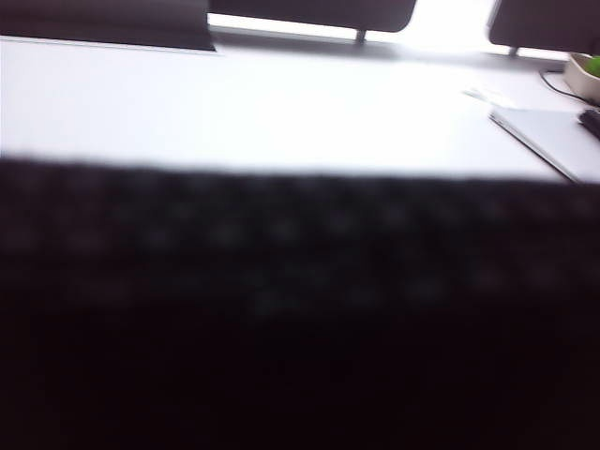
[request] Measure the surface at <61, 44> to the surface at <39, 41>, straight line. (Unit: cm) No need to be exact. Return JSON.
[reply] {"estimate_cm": 3}
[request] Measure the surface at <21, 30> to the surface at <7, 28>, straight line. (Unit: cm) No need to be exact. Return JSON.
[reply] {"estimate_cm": 2}
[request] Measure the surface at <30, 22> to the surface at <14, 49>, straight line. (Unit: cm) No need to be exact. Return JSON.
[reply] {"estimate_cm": 7}
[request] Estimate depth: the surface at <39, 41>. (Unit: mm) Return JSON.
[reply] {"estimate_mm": 590}
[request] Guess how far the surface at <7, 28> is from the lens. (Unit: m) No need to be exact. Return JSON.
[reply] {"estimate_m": 0.58}
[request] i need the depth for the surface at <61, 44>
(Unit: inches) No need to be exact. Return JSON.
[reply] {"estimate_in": 24}
